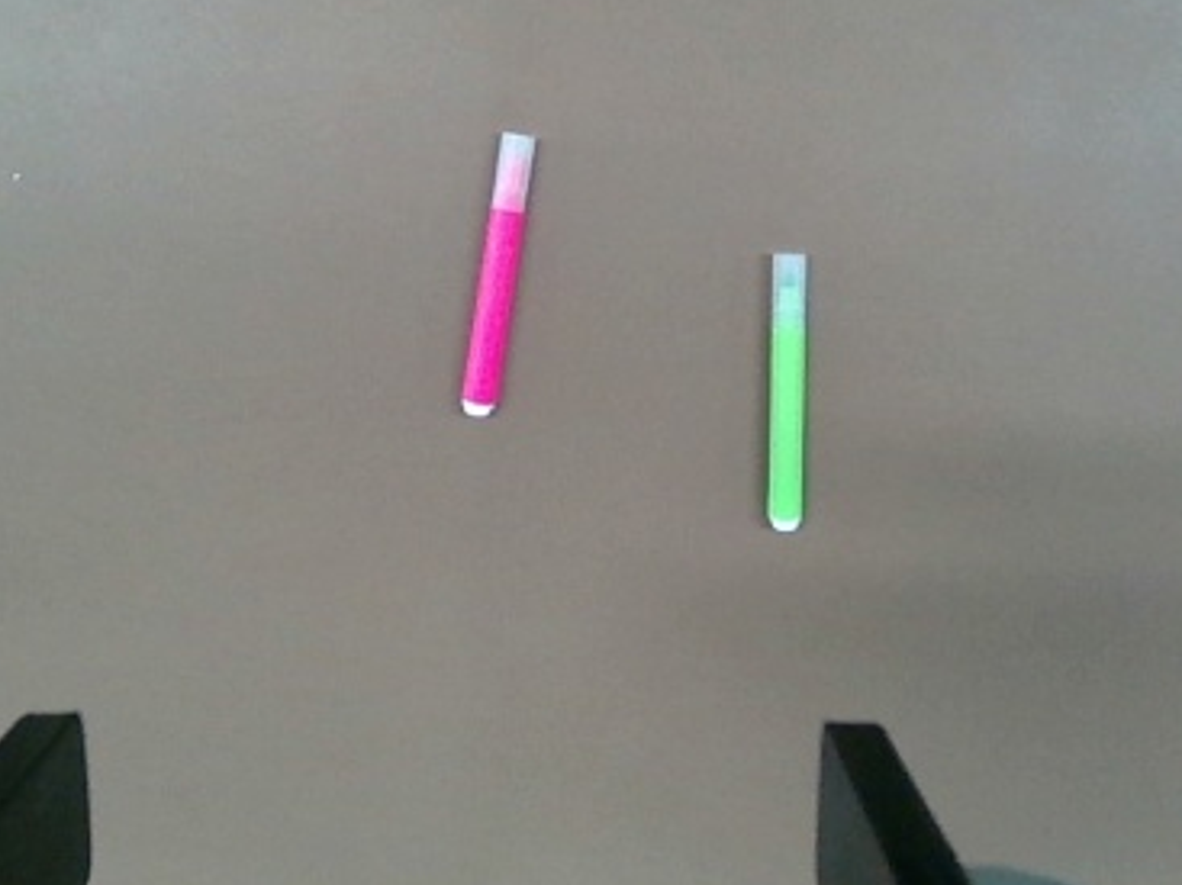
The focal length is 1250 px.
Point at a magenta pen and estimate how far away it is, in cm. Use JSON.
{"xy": [516, 149], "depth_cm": 57.9}
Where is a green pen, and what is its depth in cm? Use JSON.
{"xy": [787, 265], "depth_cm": 58.5}
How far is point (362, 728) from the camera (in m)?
0.612
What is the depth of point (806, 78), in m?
0.579
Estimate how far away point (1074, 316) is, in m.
0.590
